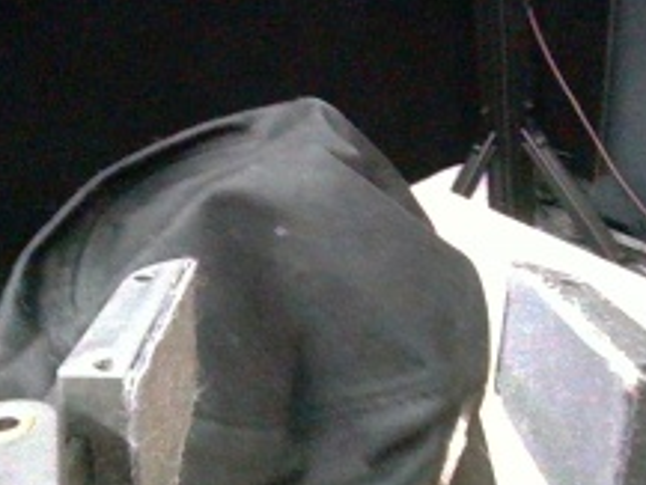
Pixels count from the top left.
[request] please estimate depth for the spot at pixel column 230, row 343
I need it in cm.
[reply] 18.6 cm
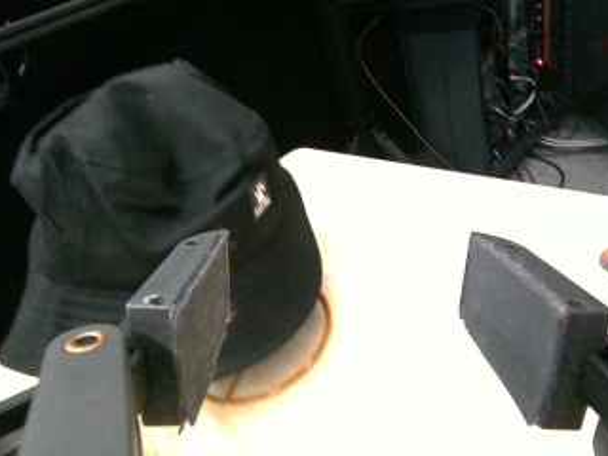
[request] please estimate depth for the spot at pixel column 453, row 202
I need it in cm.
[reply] 48.2 cm
